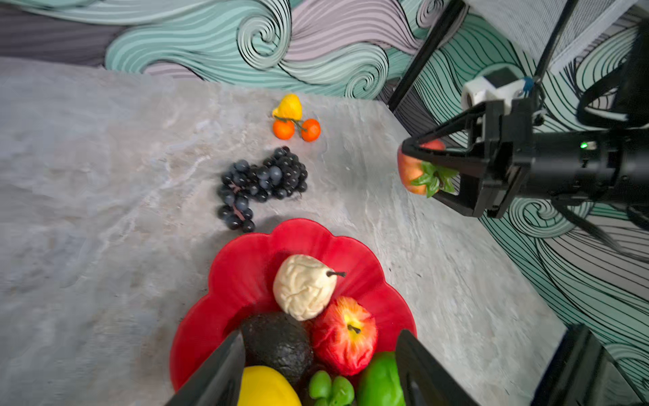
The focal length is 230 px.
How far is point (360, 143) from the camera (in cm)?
55.8
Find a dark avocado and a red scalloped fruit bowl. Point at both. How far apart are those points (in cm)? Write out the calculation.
Dark avocado: at (277, 342), depth ≈ 21.0 cm
Red scalloped fruit bowl: at (246, 271), depth ≈ 25.7 cm
Offset across the image ≈ 6.6 cm
Depth offset = 25.7 − 21.0 = 4.7 cm
Distance = √(offset across the image² + depth offset²) = √(6.6² + 4.7²) = 8.1 cm
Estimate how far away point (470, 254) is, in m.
0.479
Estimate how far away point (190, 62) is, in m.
0.458
